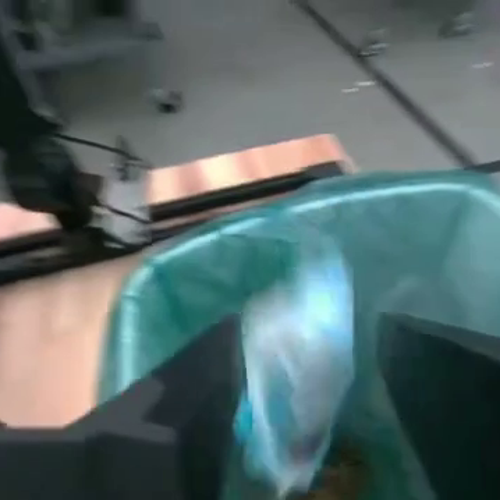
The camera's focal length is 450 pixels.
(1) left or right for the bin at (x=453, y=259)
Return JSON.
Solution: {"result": "right"}
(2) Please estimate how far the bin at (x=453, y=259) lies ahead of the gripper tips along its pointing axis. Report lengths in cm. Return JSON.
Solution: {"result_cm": 10.8}
